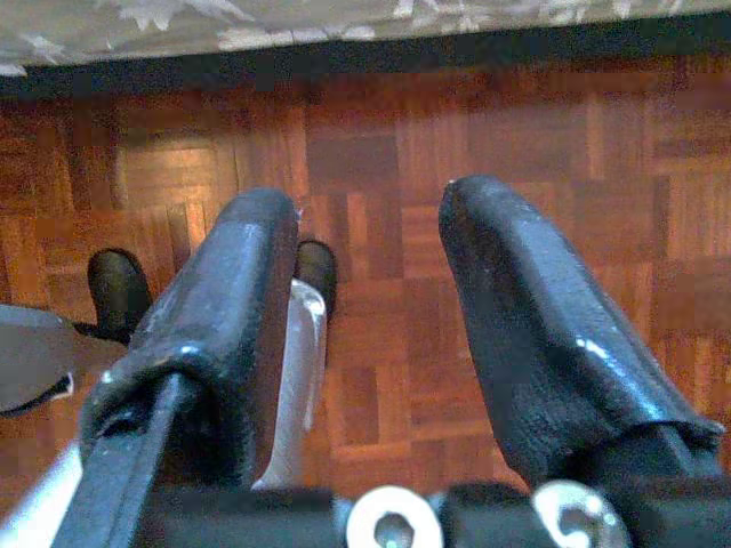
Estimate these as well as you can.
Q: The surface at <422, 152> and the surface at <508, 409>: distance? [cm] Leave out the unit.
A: 64
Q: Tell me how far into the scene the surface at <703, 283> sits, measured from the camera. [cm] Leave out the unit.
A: 72
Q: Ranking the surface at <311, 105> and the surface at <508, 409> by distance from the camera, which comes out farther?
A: surface at <311, 105>
